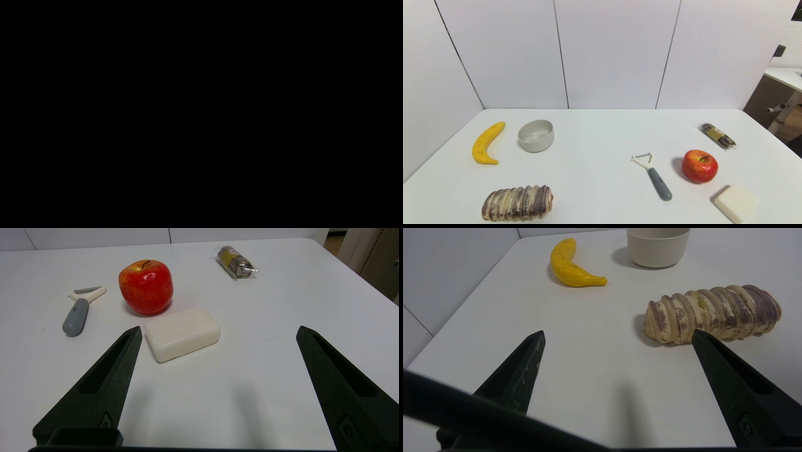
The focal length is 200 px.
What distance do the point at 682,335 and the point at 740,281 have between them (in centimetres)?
18.8

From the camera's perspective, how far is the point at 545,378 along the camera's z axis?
8.64 inches

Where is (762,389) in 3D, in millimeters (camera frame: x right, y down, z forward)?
(61, 19, 74)

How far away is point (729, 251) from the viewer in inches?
15.32

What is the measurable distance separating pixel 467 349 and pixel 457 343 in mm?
25

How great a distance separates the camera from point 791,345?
219mm

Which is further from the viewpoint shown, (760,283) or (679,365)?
(760,283)

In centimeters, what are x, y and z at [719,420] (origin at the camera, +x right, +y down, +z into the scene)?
(10.3, 7.0, 17.2)

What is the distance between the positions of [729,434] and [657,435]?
5.8 centimetres

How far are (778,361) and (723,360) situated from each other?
178mm

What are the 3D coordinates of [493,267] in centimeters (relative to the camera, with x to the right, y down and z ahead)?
(-23.6, -15.8, 44.2)

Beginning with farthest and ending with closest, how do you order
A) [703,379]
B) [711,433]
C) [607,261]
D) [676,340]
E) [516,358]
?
[607,261], [676,340], [703,379], [711,433], [516,358]

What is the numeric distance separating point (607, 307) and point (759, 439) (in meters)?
0.248

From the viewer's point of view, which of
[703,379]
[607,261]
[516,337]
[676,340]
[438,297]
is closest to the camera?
[703,379]

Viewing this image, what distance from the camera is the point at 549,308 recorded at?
1.017 feet

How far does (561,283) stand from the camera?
361mm

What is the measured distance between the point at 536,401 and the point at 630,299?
7.71 inches

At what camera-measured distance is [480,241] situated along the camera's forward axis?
15.91 inches

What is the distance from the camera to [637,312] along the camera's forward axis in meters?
0.283

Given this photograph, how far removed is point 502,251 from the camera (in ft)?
1.587

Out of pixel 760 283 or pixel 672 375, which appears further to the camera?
pixel 760 283

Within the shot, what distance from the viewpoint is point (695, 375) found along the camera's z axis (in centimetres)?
20.4

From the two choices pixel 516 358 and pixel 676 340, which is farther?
pixel 676 340
